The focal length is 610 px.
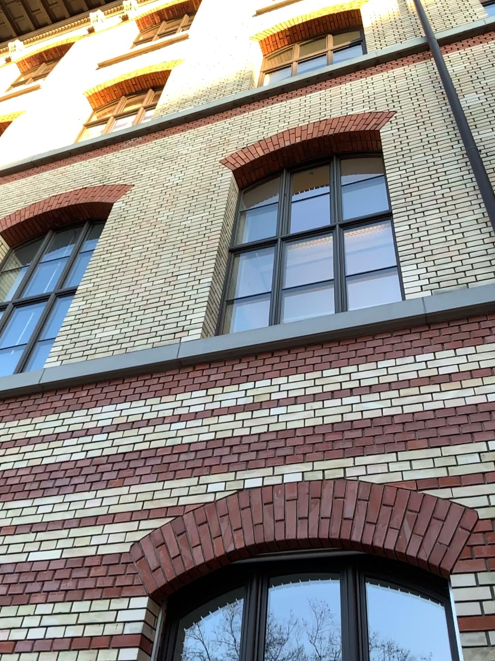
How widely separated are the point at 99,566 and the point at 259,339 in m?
1.97

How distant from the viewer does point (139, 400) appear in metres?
4.83

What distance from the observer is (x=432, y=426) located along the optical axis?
374cm

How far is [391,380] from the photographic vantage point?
13.5 ft

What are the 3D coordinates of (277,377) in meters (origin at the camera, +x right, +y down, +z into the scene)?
(0.22, 0.34, 4.49)

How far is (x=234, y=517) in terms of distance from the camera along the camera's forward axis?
3.75m

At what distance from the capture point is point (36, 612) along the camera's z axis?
3715 mm

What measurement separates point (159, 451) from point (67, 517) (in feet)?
2.47

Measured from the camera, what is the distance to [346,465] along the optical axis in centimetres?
376

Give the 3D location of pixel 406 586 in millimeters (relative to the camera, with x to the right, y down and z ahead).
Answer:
(876, 1412, 3350)

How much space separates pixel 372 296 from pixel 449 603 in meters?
2.40

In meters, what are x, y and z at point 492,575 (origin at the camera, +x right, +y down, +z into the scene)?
(1.22, 1.21, 3.01)

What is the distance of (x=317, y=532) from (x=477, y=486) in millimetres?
937

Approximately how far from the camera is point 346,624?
3291mm

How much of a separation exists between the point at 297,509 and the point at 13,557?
1.97m

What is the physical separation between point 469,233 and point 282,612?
3.31 metres

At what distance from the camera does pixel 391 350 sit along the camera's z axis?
169 inches

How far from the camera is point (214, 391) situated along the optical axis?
4589 mm
